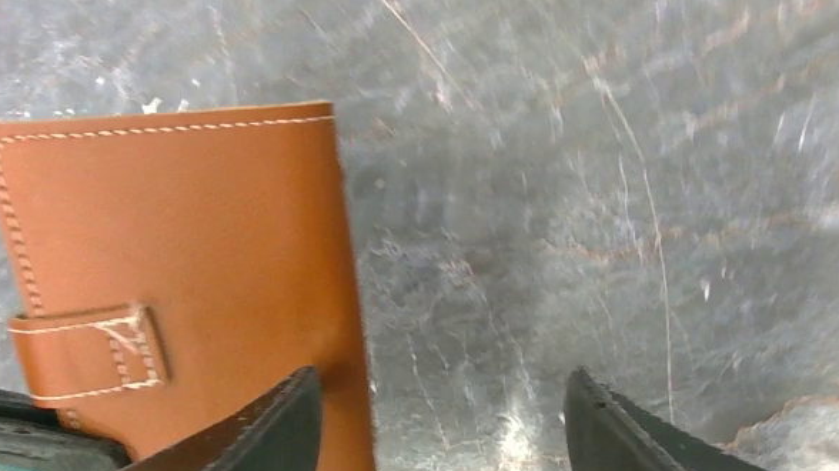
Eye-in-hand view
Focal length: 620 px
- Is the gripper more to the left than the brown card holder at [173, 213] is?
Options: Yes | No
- No
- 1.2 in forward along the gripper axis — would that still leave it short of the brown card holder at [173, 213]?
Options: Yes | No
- No
